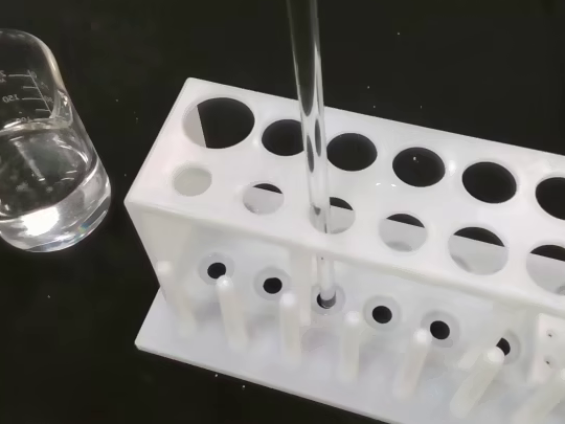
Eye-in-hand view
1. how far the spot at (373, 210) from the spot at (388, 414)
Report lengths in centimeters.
10.1 centimeters
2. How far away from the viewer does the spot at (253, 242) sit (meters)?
0.338 meters
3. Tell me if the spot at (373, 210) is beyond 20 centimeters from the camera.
Yes
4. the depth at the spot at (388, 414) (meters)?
0.289 meters
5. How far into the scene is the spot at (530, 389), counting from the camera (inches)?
11.4 inches
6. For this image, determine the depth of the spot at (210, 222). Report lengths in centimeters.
24.9 centimeters
